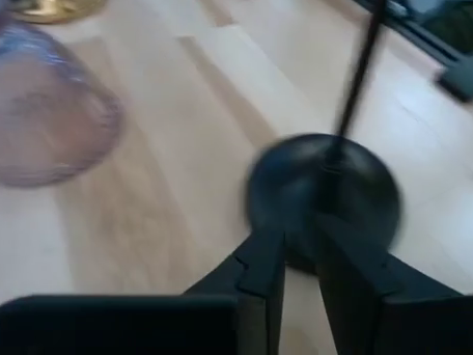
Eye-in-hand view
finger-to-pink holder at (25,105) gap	12.9 cm
